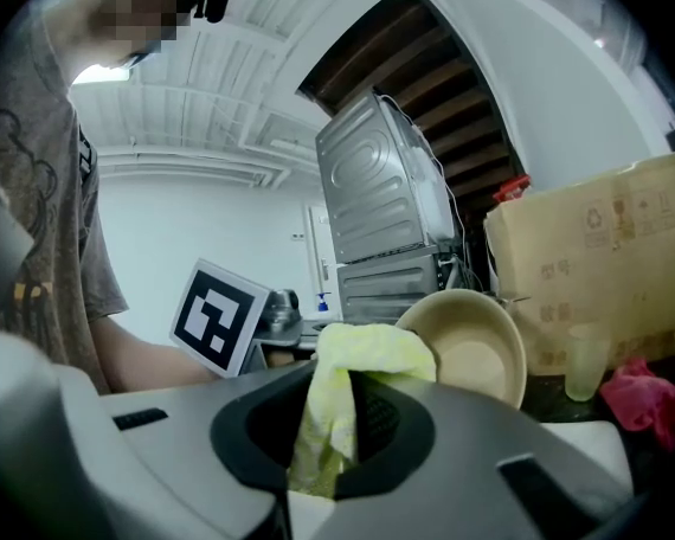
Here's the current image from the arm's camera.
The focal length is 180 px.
Query: Estimate the camera's range to the spot at (344, 224).
Options: 86 cm | 49 cm
Result: 86 cm
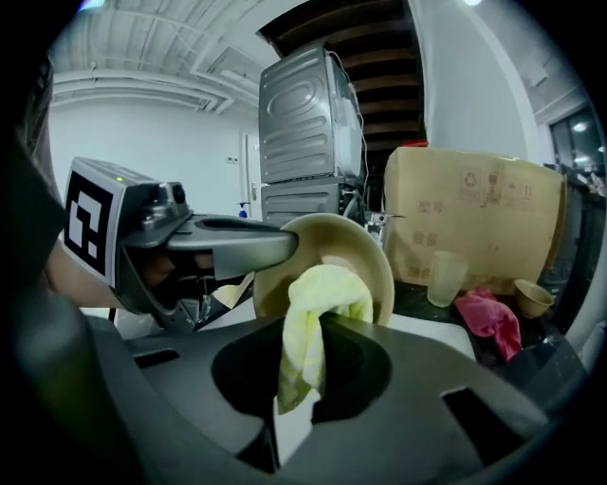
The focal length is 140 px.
Query: Estimate the camera's range to the spot at (202, 132).
Options: 146 cm | 240 cm
Result: 146 cm
